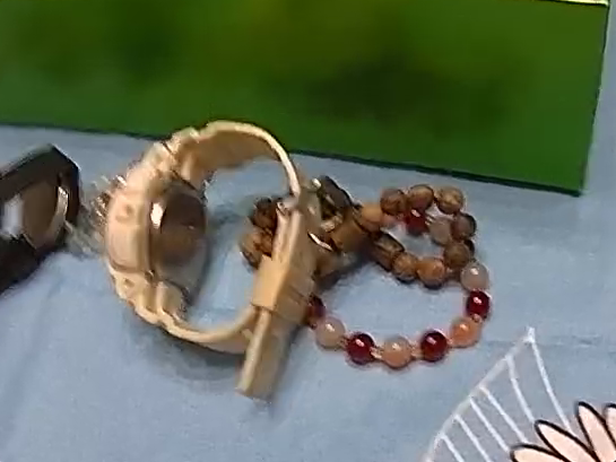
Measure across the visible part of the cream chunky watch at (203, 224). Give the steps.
Actual size ≈ 6.3 cm
Edge pixels: (130, 170), (307, 302)
Size in the image = sqrt((307 - 130)^2 + (302 - 170)^2) = 221 px
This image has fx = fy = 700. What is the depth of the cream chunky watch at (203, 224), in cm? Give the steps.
Depth = focal length * actual size / size in the image = 700 * 6.3 / 221 = 20.0 cm
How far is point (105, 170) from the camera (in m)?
0.258
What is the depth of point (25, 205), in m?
0.235
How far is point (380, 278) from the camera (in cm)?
20.8
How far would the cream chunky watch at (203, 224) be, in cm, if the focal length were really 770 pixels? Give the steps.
Depth = focal length * actual size / size in the image = 770 * 6.3 / 221 = 22.0 cm
